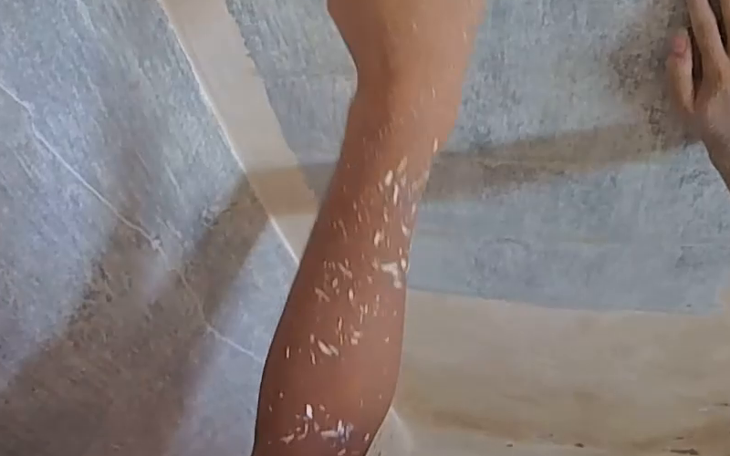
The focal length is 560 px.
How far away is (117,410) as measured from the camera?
55.4cm

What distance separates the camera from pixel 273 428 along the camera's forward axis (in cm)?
32.2

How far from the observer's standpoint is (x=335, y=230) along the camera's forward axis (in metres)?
0.29

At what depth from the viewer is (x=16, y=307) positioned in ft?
1.41

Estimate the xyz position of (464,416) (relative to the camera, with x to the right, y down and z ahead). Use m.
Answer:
(0.226, 0.455, 1.274)

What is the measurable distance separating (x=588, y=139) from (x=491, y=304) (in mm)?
378

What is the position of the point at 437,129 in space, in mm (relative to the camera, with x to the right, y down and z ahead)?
(34, -46, 260)

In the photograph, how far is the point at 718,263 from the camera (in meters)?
0.58

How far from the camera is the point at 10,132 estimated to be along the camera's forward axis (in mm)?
398

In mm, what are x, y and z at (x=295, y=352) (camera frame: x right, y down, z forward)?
(-39, 70, 307)

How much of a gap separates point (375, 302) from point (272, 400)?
9.2 cm

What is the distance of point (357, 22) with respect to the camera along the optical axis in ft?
0.85

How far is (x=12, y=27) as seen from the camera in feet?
1.23

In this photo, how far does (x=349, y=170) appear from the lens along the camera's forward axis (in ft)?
0.92

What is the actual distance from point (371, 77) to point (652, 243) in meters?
0.46
